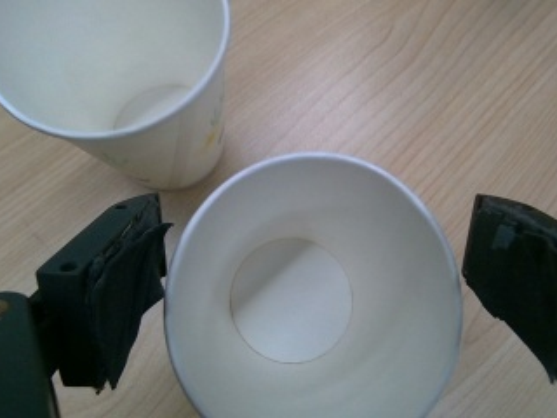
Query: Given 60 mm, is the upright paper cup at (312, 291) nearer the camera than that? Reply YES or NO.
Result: NO
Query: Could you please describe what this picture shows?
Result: Two empty white paper cups stand on a light wood-grain surface, with the dark fingers of a gripper on either side of the nearer one.
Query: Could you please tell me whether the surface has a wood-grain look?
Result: Yes, it does.
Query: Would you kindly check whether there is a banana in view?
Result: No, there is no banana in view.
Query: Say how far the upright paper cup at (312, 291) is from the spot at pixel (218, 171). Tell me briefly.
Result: ~74 mm
